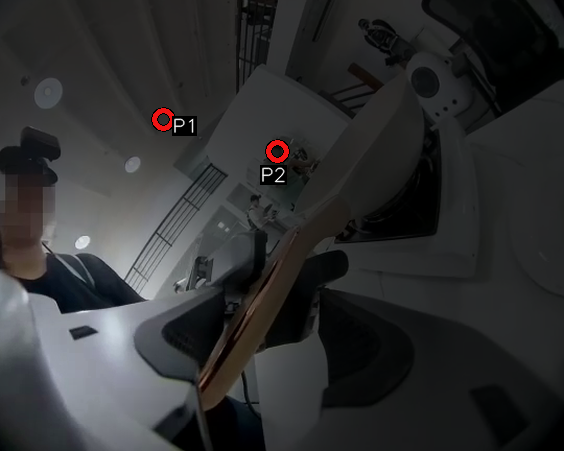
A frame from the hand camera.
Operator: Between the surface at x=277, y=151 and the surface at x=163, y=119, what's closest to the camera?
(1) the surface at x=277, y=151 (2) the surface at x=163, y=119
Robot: 1
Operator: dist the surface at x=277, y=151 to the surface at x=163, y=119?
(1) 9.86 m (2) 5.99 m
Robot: 2
